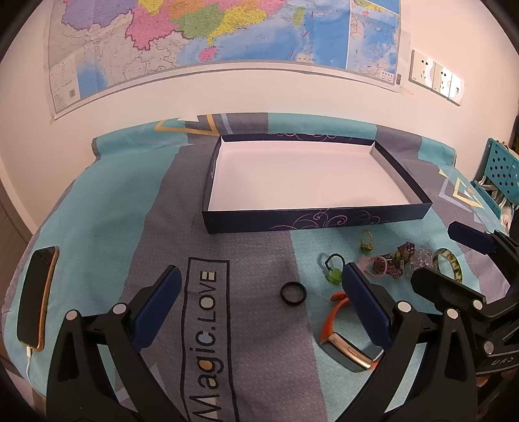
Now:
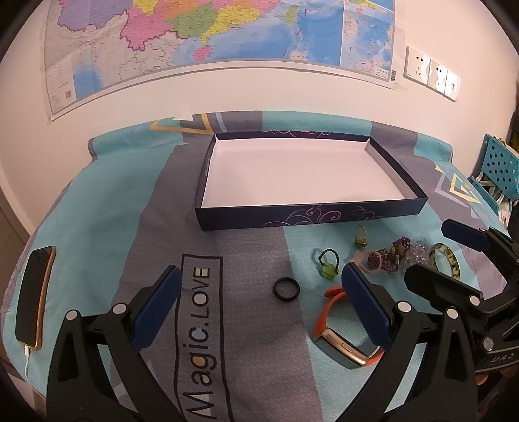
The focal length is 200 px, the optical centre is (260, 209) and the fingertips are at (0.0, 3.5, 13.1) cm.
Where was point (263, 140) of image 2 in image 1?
[269, 142]
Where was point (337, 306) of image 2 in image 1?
[343, 310]
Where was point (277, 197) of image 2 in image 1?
[283, 201]
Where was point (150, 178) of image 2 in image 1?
[154, 179]
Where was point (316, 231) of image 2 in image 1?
[322, 235]
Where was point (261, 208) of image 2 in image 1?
[268, 212]
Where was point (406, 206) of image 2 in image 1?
[410, 211]
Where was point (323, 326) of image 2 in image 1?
[330, 331]
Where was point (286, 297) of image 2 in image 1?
[292, 301]
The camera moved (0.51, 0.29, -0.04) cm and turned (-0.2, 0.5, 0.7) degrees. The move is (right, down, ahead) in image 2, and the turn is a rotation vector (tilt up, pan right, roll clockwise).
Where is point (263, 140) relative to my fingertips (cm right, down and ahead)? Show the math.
In image 1: (269, 142)
Lens distortion: small
Without the rotation = (269, 142) rotated by (0.2, -0.5, -0.7) degrees = (266, 141)
Parallax in x = 266 - 263 = 3 px, too small to triangulate
Estimated depth ≈ 32.6 cm
Right of the camera ≈ 0.5 cm
Down from the camera ≈ -11.7 cm
Offset = (right, down, depth) - fingertips = (0.5, -11.7, 32.6) - (0.0, 3.5, 13.1) = (0.5, -15.2, 19.5) cm
Between the fingers? no
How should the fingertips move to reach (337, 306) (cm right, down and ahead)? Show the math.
In image 1: (343, 310)
Lens distortion: too large to triangulate
Estimated depth ≈ 14.5 cm
Right of the camera ≈ 6.4 cm
Down from the camera ≈ 8.1 cm
Offset = (right, down, depth) - fingertips = (6.4, 8.1, 14.5) - (0.0, 3.5, 13.1) = (6.4, 4.6, 1.4) cm
Between the fingers? no
